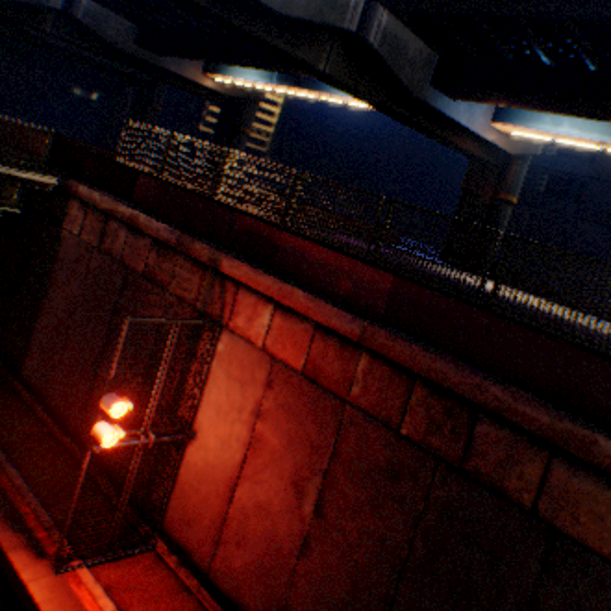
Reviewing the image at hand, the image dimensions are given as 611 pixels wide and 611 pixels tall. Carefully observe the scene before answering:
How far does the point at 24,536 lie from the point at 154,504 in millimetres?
2408

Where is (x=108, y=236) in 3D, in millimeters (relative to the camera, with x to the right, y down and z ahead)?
(-5109, -1969, 16902)

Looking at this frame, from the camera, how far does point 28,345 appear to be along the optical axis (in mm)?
19670

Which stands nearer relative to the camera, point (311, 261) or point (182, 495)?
point (311, 261)

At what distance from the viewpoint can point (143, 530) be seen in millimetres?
14192

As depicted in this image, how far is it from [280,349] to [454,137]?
2061 cm

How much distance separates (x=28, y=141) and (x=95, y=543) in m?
14.4

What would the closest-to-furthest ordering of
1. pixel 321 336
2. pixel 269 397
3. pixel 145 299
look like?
pixel 321 336
pixel 269 397
pixel 145 299

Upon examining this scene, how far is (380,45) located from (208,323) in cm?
1405

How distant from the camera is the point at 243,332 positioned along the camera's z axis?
1262 centimetres

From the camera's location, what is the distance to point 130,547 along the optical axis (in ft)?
44.2

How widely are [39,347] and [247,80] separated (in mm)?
28466

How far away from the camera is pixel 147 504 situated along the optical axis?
533 inches

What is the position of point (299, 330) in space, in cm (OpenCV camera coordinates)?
(-4, 42, 1146)

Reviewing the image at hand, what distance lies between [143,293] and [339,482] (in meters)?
7.46

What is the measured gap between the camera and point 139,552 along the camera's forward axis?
1352cm

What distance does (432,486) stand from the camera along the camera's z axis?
9.19 meters

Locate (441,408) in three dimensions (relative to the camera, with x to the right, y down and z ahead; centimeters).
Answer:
(214, 155, 910)

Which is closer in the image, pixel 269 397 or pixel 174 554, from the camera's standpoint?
pixel 269 397

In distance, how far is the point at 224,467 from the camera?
1273 cm

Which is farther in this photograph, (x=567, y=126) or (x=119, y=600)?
(x=567, y=126)

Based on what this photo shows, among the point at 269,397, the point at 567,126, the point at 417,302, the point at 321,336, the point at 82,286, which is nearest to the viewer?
the point at 417,302

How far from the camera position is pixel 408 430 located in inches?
375
